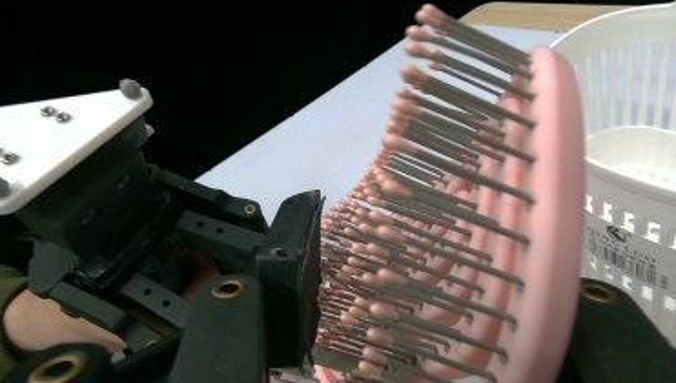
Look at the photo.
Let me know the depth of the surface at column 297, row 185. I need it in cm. 39.6 cm
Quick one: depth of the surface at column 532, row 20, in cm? 46.2 cm
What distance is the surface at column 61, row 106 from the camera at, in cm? 14.6 cm
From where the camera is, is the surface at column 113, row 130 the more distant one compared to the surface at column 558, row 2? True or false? false
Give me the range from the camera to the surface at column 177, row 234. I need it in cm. 18.2 cm
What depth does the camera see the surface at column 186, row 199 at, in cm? 18.8 cm
